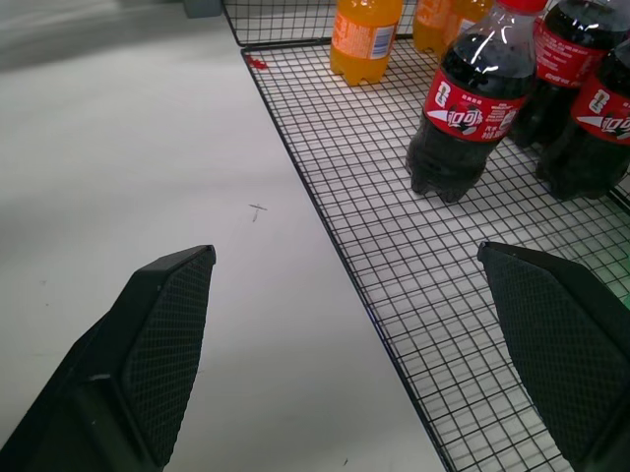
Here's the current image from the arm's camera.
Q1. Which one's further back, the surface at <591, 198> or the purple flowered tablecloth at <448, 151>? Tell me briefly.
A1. There isn't a purple flowered tablecloth in this view.

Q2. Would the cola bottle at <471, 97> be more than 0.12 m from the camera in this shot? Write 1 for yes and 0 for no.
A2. 1

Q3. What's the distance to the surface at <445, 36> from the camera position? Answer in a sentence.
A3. The picture puts the surface at <445, 36> at a depth of 0.393 m.

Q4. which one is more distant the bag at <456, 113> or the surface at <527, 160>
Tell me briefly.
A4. I can't spot any bag.

